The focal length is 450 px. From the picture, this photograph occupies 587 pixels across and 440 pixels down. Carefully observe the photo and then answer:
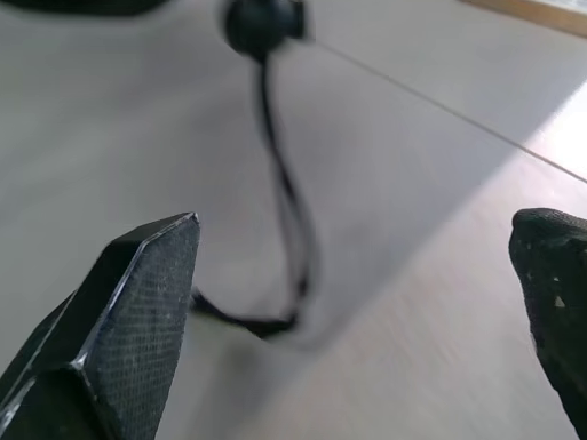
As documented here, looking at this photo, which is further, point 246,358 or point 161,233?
point 246,358

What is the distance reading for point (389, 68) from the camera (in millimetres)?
245

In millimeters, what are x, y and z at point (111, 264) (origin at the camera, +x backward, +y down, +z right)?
(-71, 7, -28)

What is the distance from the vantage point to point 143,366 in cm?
7.1

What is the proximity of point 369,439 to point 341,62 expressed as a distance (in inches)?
7.32

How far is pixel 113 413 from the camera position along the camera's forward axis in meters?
0.062

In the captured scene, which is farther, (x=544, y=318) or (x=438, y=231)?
(x=438, y=231)

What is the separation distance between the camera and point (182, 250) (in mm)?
93

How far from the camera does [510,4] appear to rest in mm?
307

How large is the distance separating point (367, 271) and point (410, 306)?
0.060 ft

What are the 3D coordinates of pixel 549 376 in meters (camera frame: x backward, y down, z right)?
(-0.077, 0.027, 0.045)

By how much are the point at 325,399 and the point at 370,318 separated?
30 mm

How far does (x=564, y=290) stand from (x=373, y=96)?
0.555 feet

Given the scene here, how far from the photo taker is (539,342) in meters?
0.081

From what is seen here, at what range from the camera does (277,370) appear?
0.424 feet

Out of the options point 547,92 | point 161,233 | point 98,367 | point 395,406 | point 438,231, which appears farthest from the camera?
point 547,92

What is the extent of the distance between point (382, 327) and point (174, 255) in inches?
3.10

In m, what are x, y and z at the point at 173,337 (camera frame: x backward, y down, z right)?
(-0.084, 0.022, -0.022)

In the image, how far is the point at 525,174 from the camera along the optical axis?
204mm

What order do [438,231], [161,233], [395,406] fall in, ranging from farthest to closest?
[438,231], [395,406], [161,233]

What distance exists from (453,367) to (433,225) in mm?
58

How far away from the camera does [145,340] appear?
0.072 meters

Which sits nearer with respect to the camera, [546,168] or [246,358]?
[246,358]
